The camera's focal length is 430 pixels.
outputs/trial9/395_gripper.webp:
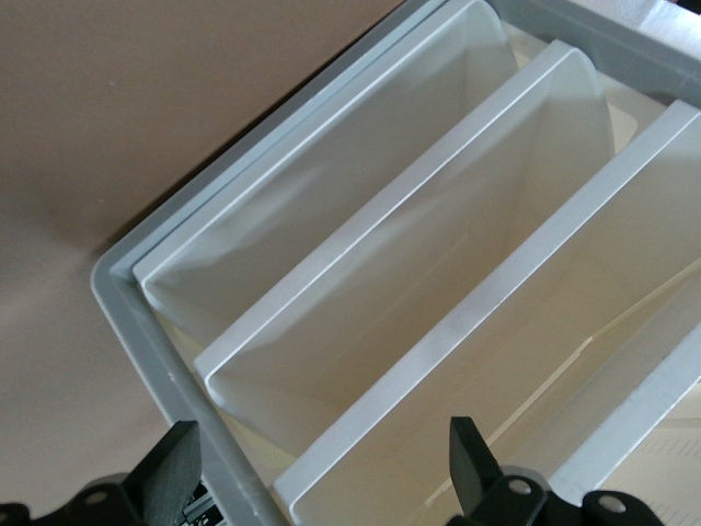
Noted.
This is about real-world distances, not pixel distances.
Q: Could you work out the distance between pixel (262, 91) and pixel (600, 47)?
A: 6.9 inches
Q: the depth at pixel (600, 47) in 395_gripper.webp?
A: 8.4 inches
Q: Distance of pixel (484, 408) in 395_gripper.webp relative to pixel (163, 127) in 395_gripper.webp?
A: 17.3 inches
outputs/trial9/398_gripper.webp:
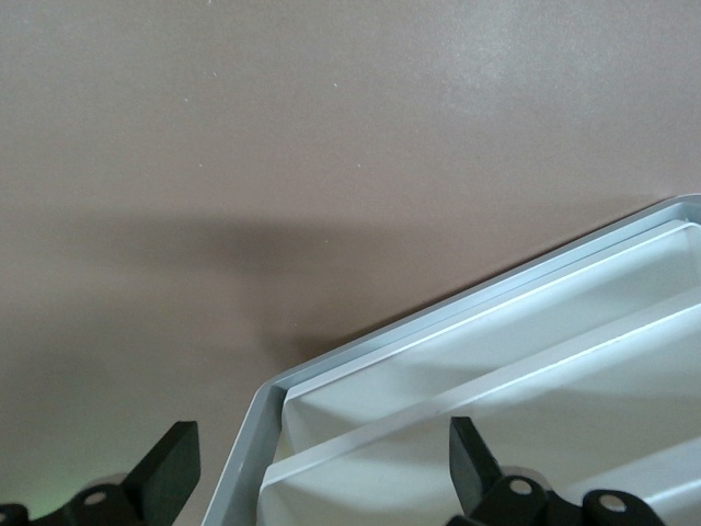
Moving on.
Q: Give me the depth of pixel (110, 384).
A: 11.9 inches
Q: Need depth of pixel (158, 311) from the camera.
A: 11.2 inches
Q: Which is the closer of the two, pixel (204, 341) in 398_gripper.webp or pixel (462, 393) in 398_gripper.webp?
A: pixel (462, 393) in 398_gripper.webp
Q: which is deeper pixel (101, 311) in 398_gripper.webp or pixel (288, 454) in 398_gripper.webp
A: pixel (101, 311) in 398_gripper.webp
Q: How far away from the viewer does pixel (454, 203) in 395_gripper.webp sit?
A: 9.9 inches
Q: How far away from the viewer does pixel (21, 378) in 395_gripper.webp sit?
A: 10.3 inches
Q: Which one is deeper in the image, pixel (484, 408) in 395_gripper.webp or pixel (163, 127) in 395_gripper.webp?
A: pixel (484, 408) in 395_gripper.webp
